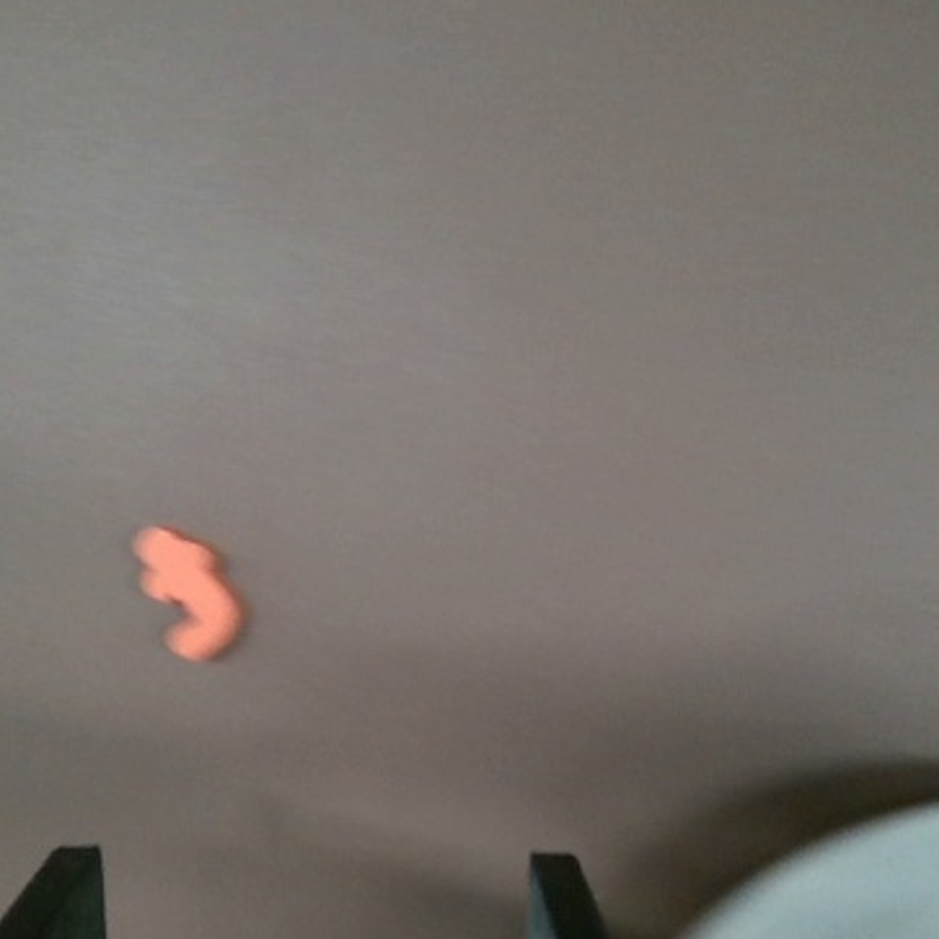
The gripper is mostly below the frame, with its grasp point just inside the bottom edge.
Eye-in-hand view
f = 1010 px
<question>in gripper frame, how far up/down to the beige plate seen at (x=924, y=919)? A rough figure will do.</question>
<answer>Down 32 millimetres</answer>
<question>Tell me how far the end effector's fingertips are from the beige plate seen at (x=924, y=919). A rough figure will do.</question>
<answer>Approx. 145 millimetres</answer>
